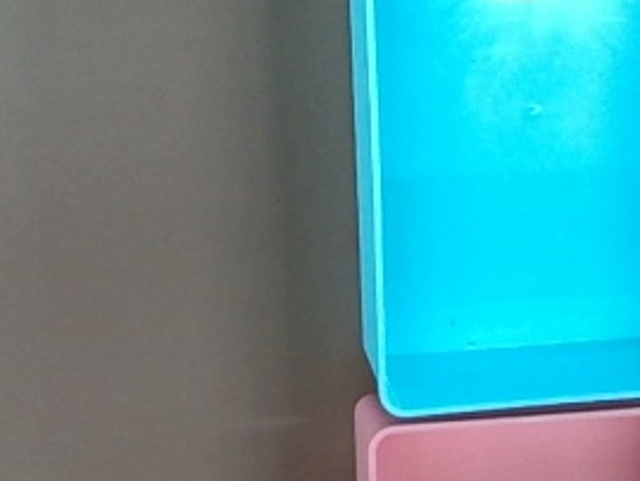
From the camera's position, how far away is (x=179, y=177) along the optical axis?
1.902ft

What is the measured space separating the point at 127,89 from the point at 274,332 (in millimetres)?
179

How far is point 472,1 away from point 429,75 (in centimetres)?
5.0

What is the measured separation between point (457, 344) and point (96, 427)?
245 mm

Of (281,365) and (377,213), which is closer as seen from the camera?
(377,213)

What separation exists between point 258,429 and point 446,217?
0.18m

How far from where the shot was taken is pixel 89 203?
1.881 feet

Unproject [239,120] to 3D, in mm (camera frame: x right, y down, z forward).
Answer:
(-51, -74, 581)

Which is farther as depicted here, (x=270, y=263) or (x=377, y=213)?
(x=270, y=263)

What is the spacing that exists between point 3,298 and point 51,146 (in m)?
0.10

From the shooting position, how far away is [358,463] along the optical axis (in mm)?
600

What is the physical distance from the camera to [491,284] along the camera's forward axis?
61.8 cm

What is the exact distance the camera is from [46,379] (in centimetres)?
58.1

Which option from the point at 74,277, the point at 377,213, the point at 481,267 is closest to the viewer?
the point at 377,213

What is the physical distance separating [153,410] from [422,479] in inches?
7.39

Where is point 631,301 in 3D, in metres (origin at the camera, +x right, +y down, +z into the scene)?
(0.201, 0.041, 0.631)

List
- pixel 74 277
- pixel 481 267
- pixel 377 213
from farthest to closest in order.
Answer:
1. pixel 481 267
2. pixel 74 277
3. pixel 377 213

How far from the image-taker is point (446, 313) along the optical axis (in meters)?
0.62

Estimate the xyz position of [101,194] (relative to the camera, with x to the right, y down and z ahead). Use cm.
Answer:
(-13.8, -2.9, 57.4)

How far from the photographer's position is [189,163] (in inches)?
22.83

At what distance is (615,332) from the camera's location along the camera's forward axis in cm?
63.2

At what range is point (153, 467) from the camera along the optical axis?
0.60 meters

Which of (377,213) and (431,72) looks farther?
(431,72)
